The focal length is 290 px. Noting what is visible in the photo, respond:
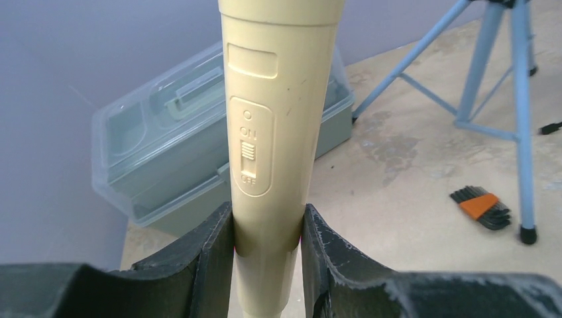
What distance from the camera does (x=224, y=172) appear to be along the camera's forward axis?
442mm

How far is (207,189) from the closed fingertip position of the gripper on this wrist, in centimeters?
33.7

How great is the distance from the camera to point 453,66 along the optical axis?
59.5 centimetres

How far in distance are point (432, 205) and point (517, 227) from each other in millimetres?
110

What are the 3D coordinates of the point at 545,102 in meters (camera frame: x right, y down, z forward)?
(0.453, -0.101, 0.492)

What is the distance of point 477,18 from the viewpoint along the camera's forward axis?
0.649m

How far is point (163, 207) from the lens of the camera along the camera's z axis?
1.507 feet

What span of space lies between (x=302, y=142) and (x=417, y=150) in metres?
0.478

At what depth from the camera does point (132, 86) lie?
0.651 meters

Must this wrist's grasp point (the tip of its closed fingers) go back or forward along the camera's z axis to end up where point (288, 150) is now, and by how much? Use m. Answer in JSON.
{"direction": "back", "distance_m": 0.054}

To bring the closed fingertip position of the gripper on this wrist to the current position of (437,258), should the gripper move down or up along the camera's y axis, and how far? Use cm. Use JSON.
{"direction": "down", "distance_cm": 11.8}

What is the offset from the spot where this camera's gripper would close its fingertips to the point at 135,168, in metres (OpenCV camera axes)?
(-0.204, -0.013, 0.254)

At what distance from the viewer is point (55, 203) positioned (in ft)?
1.621

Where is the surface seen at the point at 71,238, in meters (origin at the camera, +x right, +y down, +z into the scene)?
(-0.377, 0.139, 0.501)

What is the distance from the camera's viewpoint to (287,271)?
13.9cm

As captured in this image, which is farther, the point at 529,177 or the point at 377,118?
the point at 377,118

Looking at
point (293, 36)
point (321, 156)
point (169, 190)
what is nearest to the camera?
point (293, 36)

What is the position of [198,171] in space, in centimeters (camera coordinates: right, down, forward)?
(-13.5, 1.7, 44.8)

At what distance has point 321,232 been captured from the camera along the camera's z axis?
0.099 m

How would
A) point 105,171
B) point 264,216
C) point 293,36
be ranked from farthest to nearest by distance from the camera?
1. point 105,171
2. point 264,216
3. point 293,36

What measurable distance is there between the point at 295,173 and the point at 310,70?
3.7 cm

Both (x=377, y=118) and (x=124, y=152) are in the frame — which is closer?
(x=124, y=152)

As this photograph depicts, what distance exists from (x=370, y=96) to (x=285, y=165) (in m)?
0.450

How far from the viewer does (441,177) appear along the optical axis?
472 millimetres

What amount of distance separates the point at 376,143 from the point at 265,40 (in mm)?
506

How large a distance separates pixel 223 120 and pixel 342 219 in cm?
25.4

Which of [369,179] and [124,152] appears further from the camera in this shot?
[369,179]
